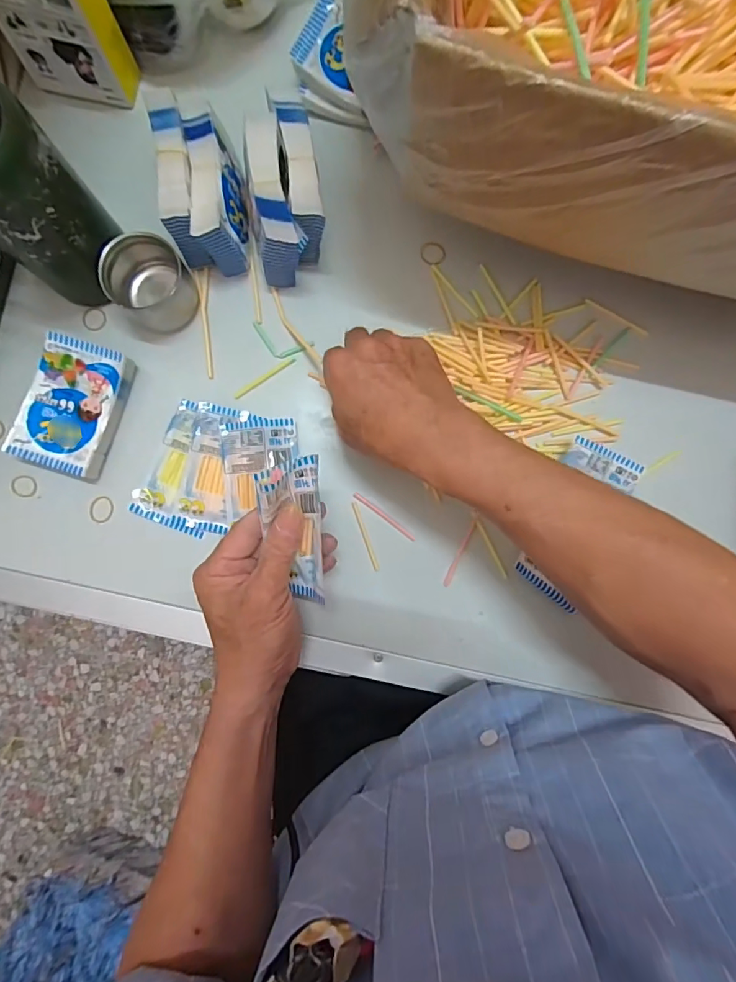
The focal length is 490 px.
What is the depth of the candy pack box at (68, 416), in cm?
39.8
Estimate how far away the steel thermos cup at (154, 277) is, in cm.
39.5
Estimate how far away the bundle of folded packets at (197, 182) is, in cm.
39.1
